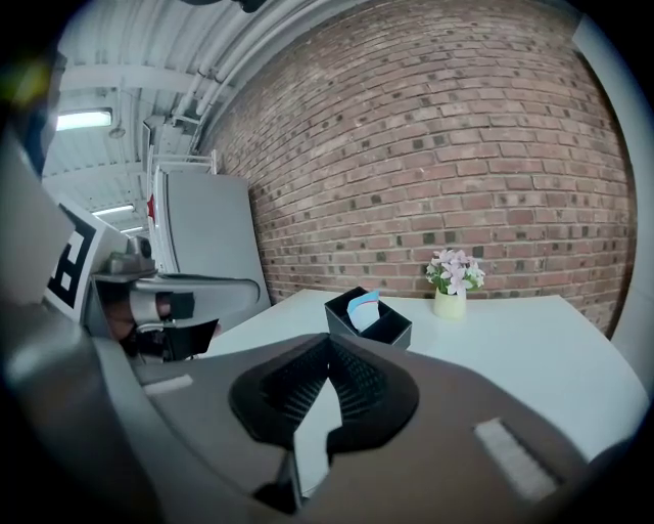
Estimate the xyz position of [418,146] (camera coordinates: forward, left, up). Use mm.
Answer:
(432, -314, 400)

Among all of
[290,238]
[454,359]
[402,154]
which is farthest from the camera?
[290,238]

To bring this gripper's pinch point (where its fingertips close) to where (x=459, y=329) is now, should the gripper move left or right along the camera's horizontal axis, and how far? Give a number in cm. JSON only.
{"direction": "right", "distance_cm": 36.2}

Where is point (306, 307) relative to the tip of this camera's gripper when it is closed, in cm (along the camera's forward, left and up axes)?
(52.8, 9.5, -15.2)

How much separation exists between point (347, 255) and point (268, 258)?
60.5 cm

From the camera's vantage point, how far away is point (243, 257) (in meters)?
0.865

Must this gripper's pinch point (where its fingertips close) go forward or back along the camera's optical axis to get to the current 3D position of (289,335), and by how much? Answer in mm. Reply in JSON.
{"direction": "forward", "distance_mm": 352}

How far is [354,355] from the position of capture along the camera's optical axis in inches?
2.91

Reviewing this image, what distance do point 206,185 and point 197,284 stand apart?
0.908 meters

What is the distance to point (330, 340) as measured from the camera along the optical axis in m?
0.097

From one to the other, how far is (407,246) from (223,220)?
93.1cm

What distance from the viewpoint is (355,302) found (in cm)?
33.6

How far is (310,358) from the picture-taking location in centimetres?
8.0

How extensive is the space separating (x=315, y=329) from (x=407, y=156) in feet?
2.246

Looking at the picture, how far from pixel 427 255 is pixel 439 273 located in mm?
117

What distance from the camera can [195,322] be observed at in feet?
0.290

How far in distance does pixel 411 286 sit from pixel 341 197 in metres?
0.470

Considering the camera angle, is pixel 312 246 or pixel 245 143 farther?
pixel 245 143

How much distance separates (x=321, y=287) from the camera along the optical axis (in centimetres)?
82.1

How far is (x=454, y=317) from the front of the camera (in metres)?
0.367

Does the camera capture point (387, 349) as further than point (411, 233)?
No

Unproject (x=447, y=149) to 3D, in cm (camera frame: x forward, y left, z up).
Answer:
(38.5, -40.0, 37.4)

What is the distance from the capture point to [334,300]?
14.95 inches

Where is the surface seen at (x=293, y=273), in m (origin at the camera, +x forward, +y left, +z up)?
(0.914, 0.219, -0.088)

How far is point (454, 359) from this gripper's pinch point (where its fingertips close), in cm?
35.5

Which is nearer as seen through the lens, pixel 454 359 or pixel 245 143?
pixel 454 359

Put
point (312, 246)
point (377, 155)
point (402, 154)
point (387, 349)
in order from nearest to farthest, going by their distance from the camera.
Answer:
point (387, 349) < point (402, 154) < point (377, 155) < point (312, 246)
